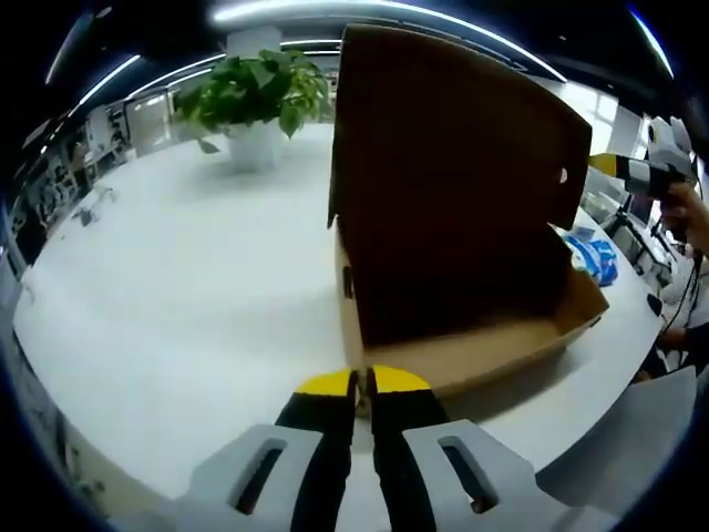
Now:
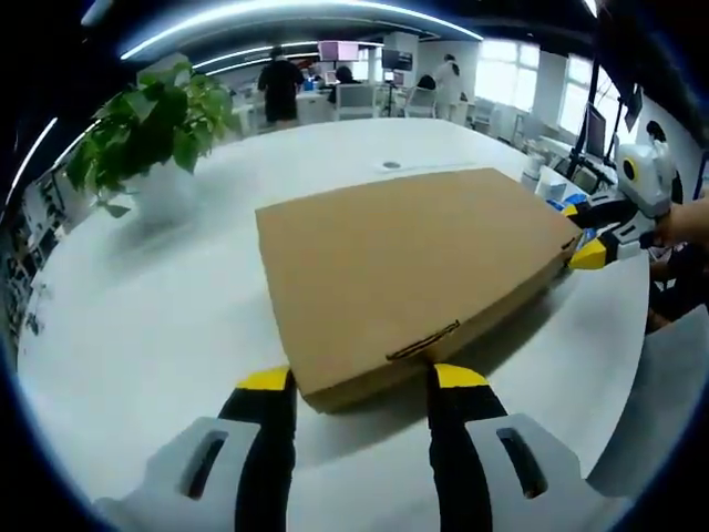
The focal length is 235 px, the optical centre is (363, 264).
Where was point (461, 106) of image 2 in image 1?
hidden
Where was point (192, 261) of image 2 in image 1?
[271, 200]
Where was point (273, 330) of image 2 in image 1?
[324, 255]
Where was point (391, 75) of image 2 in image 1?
hidden
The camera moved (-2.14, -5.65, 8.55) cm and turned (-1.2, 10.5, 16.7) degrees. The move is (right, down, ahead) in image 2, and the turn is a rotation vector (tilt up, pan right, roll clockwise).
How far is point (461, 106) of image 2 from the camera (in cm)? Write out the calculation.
In image 1: hidden, so can't triangulate
Estimated depth ≈ 305.1 cm
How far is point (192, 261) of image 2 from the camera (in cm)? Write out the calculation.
In image 1: (271, 200)
Lens distortion: too large to triangulate
Estimated depth ≈ 26.5 cm
